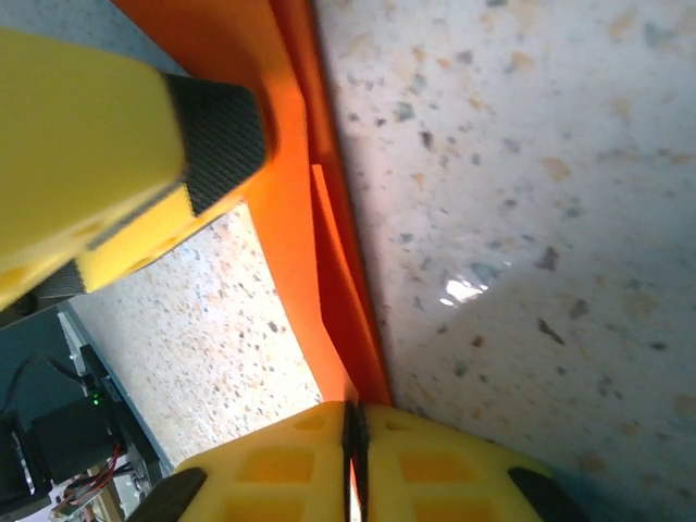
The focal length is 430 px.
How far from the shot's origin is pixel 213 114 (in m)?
0.083

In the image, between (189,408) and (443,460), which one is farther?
(189,408)

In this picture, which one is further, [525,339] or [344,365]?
[344,365]

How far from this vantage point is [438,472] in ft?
0.227

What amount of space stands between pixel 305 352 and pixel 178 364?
125mm

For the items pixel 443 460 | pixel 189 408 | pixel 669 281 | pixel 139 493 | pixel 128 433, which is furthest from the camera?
pixel 139 493

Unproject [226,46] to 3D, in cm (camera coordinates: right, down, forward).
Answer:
(-2.5, -4.5, 8.7)

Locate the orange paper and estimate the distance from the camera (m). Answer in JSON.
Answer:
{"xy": [299, 228], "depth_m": 0.089}

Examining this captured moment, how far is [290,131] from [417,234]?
1.24 inches

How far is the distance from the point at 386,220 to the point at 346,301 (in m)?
0.018

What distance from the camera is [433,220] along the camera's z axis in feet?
0.218

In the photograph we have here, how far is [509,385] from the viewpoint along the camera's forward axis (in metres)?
0.065

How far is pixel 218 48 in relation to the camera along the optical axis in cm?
8.9

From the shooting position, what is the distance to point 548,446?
0.204 feet

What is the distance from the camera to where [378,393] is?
85mm

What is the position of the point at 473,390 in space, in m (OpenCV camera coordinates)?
(0.021, 0.021, 0.070)

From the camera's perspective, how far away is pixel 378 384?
0.278ft
